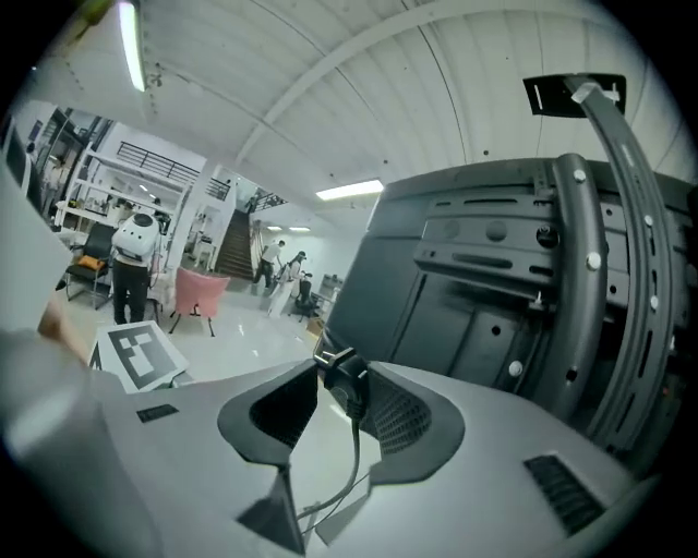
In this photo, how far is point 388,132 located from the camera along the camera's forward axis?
1368 millimetres

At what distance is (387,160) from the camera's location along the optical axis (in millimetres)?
1803

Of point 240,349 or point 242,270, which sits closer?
point 240,349

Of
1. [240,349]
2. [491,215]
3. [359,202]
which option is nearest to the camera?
[491,215]

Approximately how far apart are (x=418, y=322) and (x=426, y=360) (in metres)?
0.073

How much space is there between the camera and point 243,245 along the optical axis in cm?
546.3

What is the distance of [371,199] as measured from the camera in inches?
105.82

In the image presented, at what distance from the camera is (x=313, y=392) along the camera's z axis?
95 millimetres

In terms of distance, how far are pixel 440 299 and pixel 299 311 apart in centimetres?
428.2

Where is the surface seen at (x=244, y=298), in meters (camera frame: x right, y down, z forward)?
(-2.294, 0.416, 3.427)

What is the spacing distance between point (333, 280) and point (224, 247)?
392.4 cm

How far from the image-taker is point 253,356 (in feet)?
6.006

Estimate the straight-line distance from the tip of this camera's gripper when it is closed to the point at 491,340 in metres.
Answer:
0.219

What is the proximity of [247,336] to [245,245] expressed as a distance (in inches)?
177.05

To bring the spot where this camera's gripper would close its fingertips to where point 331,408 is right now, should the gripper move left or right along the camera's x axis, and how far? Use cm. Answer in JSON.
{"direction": "left", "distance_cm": 14.0}

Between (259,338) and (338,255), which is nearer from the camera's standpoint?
(259,338)

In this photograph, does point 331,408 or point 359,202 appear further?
point 359,202

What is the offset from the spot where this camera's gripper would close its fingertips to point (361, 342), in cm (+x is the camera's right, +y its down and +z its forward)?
(4.6, 9.9, 27.5)

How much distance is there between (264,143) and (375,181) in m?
1.898

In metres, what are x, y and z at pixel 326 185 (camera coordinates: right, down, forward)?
(-0.351, -1.791, 2.872)

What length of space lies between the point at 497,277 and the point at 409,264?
206mm

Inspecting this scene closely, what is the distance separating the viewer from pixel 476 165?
12.22 inches

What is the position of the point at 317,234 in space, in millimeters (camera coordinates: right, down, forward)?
(-851, -1410, 5007)

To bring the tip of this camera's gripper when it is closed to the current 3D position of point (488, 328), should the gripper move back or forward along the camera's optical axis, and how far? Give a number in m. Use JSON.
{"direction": "forward", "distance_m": 0.077}

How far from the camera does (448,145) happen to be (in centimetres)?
122.4

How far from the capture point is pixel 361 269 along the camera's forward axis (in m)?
0.488

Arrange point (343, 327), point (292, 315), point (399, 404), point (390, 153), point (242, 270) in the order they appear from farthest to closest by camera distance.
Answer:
point (242, 270) > point (292, 315) > point (390, 153) > point (343, 327) > point (399, 404)
